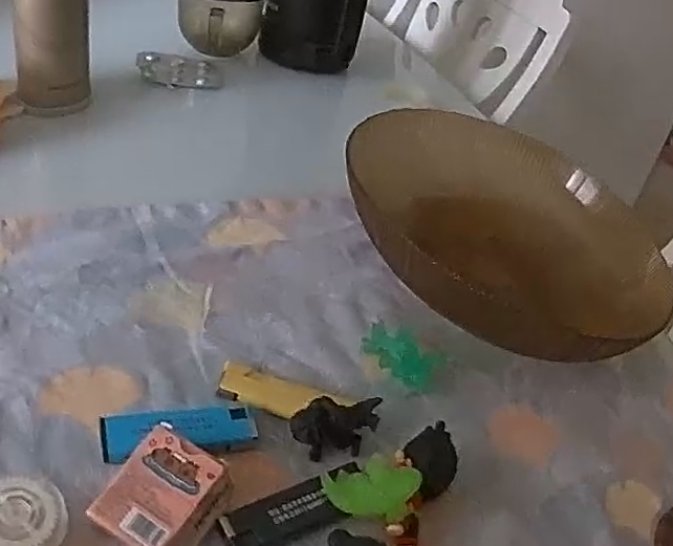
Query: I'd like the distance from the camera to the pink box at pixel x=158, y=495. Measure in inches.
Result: Looks like 10.5 in.
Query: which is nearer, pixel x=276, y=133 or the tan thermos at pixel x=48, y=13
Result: Should be the tan thermos at pixel x=48, y=13.
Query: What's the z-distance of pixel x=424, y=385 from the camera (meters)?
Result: 0.395 m, roughly.
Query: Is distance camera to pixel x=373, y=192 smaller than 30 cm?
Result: no
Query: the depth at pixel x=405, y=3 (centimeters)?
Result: Maybe 107.8 cm.
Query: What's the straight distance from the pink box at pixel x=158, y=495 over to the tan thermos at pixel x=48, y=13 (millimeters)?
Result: Close to 434 mm.
